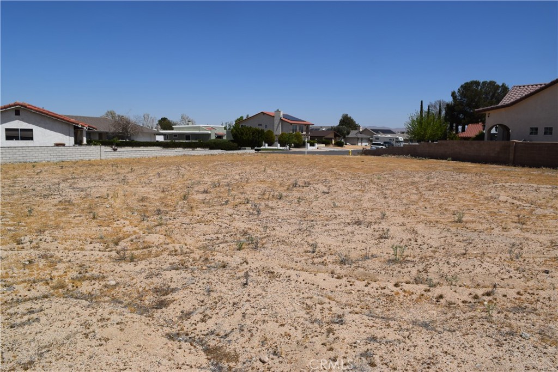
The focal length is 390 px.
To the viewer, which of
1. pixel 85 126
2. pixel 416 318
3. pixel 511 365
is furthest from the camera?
pixel 85 126

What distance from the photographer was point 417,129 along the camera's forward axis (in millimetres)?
60781

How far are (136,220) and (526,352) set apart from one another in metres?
9.12

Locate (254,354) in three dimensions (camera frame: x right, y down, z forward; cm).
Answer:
(-29, 200, 468)

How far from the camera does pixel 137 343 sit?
4.78 meters

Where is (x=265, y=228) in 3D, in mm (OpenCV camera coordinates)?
(-334, 1063, 9836)

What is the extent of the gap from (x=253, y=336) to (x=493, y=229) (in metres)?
7.16

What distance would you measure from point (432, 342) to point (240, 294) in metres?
2.81

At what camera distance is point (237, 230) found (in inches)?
382

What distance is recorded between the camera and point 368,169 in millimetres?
24391

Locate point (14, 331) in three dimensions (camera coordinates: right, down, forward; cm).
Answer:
(-328, 181, 488)

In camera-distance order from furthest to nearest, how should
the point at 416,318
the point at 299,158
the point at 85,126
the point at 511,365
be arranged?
the point at 85,126 > the point at 299,158 > the point at 416,318 > the point at 511,365

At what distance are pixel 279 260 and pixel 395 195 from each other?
8117 millimetres

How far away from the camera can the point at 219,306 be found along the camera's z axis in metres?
5.75

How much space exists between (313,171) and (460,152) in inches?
601

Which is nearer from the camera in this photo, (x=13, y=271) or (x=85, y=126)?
(x=13, y=271)

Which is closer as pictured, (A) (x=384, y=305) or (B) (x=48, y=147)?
(A) (x=384, y=305)

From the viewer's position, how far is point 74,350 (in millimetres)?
4559

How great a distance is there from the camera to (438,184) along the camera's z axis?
17.1 meters

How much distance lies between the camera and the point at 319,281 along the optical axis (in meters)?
6.64

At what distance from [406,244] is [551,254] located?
266 centimetres

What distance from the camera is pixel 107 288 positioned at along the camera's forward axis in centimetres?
625

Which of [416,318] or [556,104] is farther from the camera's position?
[556,104]
